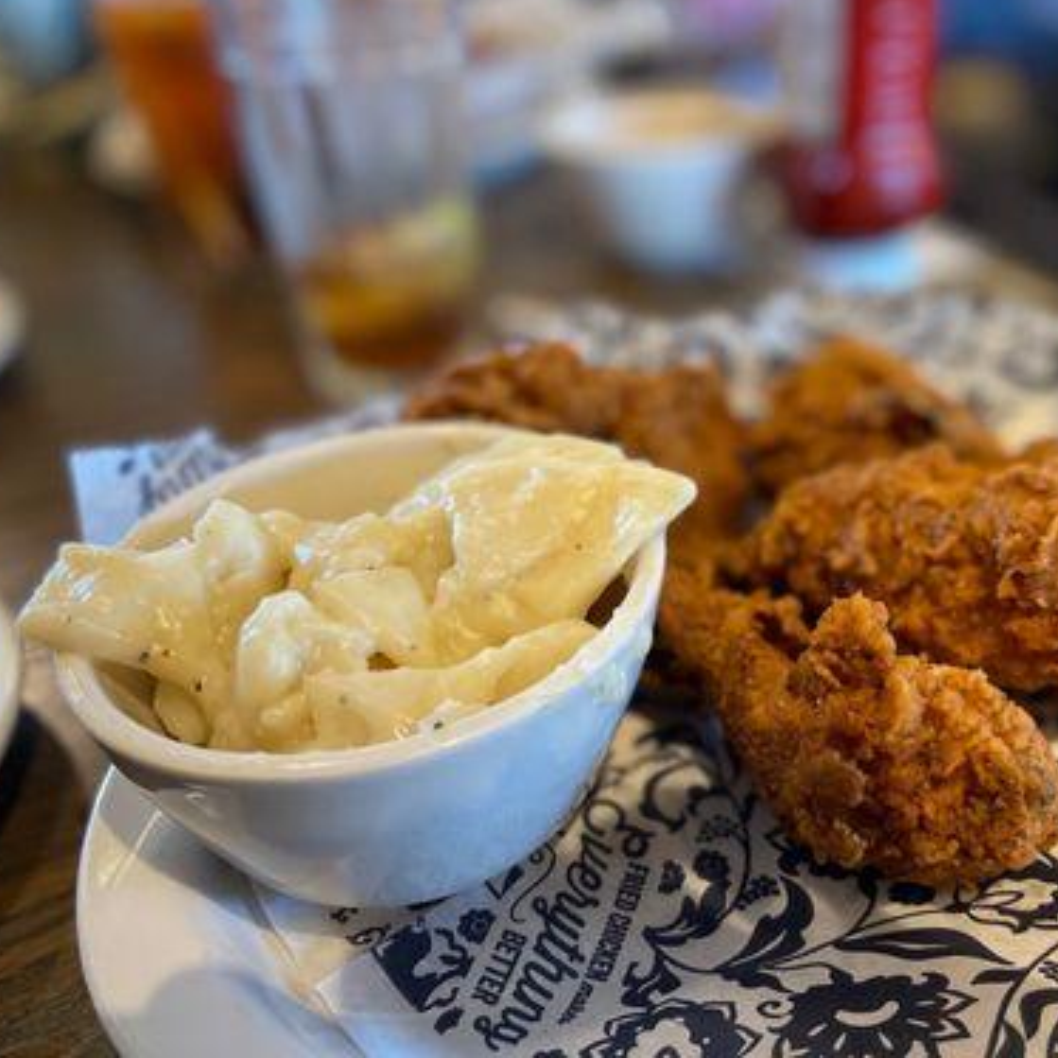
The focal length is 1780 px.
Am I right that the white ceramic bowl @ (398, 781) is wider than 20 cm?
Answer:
No.
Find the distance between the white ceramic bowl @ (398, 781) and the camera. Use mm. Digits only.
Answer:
273
